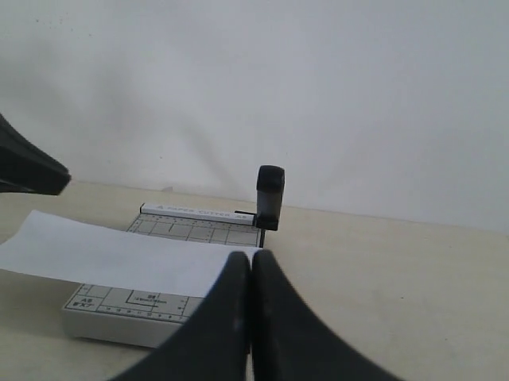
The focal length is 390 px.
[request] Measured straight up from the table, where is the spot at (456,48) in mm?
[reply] about 286 mm
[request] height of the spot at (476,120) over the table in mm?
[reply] about 186 mm
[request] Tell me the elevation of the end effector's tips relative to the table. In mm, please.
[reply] about 235 mm
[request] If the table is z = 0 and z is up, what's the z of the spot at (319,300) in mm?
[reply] about 0 mm
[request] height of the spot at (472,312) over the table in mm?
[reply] about 0 mm
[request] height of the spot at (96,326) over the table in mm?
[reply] about 22 mm
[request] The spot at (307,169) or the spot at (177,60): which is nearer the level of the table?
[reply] the spot at (307,169)
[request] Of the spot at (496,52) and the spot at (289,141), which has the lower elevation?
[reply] the spot at (289,141)
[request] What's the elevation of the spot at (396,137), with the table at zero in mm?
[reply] about 146 mm
